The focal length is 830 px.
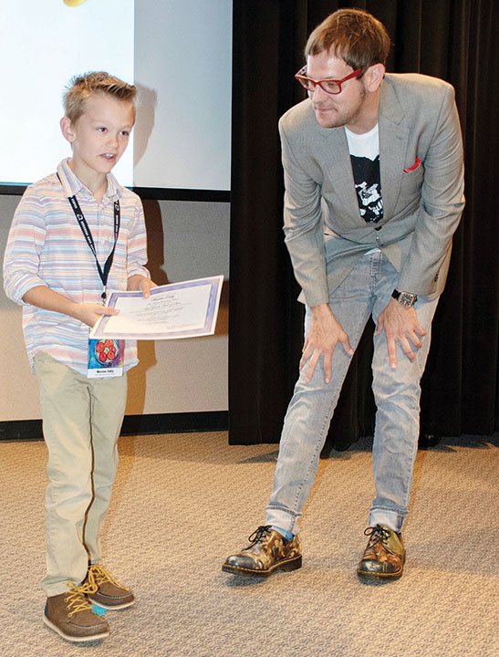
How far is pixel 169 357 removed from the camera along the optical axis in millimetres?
3850

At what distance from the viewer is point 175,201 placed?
12.1 ft

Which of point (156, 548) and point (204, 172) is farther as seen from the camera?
point (204, 172)

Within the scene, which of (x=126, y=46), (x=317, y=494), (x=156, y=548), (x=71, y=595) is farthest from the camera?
(x=126, y=46)

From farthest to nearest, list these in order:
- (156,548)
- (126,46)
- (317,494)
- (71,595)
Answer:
(126,46)
(317,494)
(156,548)
(71,595)

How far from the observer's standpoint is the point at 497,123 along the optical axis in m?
3.74

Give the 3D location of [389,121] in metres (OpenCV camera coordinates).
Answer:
(0.34, -0.50, 2.00)

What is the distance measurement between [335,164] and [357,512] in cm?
117

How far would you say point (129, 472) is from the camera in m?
3.09

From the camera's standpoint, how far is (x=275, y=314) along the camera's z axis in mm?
3545

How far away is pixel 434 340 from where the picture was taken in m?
3.74

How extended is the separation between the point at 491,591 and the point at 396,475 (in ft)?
1.19

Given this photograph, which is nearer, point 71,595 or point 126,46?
point 71,595

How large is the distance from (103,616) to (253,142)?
84.5 inches

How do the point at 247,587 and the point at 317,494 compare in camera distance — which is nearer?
the point at 247,587

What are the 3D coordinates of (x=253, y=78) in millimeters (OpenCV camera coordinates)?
(15, -1024, 3398)

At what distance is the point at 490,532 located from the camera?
2.52 metres

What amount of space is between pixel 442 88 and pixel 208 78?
175 centimetres

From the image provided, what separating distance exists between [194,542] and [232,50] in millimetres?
2086

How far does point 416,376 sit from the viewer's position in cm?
217

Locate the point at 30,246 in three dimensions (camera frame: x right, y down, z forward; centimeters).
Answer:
(-45, -17, 172)

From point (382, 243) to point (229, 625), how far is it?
40.2 inches

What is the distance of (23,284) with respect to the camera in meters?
1.68
